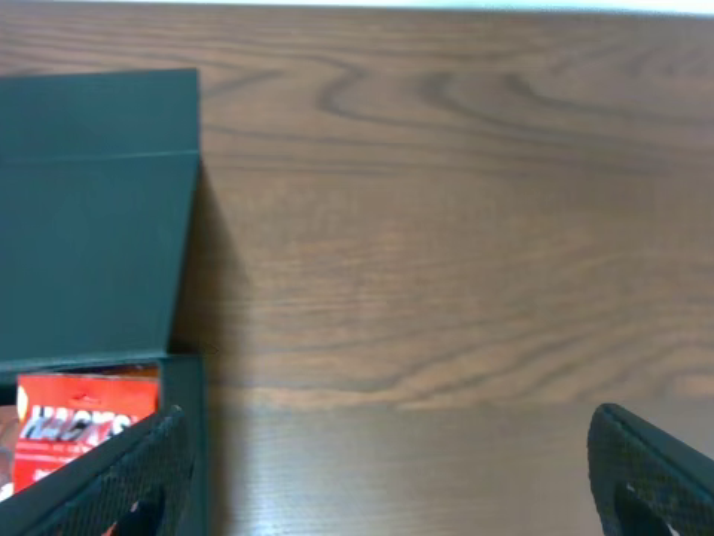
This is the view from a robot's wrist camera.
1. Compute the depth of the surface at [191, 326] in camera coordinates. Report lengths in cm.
It's roughly 38.6cm from the lens.
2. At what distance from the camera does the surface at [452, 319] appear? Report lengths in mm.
Its depth is about 390mm.
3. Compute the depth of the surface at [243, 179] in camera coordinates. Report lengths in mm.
I'd estimate 407mm.
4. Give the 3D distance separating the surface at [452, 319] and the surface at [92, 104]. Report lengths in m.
My estimate is 0.349m.
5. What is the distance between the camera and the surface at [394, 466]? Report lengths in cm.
That's 37.1cm.
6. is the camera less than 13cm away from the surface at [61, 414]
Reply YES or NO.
NO.
